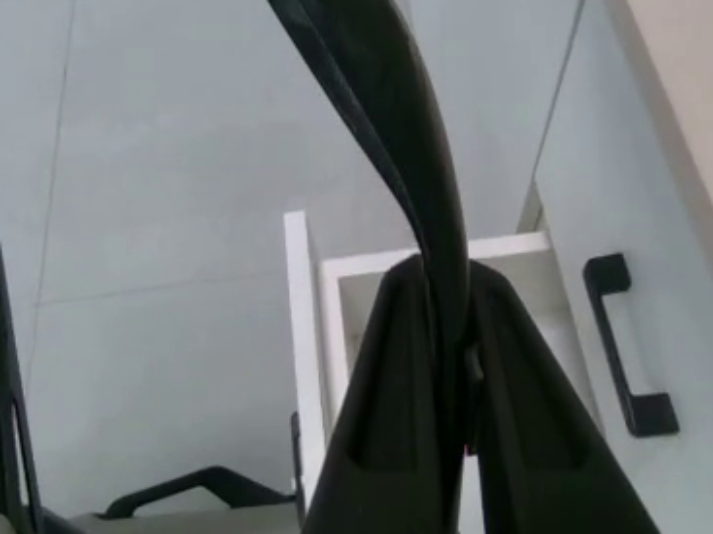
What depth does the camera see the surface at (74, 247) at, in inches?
The camera sees the surface at (74, 247) at a depth of 43.3 in.
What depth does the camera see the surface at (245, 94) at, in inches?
The camera sees the surface at (245, 94) at a depth of 45.9 in.
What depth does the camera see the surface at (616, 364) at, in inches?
The camera sees the surface at (616, 364) at a depth of 12.9 in.
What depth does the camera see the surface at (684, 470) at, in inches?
The camera sees the surface at (684, 470) at a depth of 10.9 in.
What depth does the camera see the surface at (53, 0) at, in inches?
The camera sees the surface at (53, 0) at a depth of 54.5 in.
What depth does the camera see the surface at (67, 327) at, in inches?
The camera sees the surface at (67, 327) at a depth of 40.8 in.
